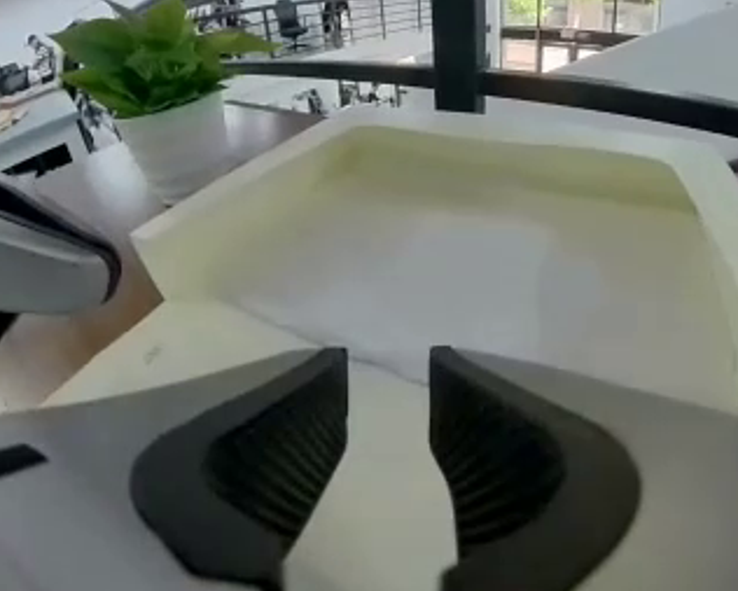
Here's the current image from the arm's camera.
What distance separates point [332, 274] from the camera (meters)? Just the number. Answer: 0.226
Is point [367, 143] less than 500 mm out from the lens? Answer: yes
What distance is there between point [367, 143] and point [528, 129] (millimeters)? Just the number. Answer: 126
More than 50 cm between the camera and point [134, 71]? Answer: no
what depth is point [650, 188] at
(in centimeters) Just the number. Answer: 18.5
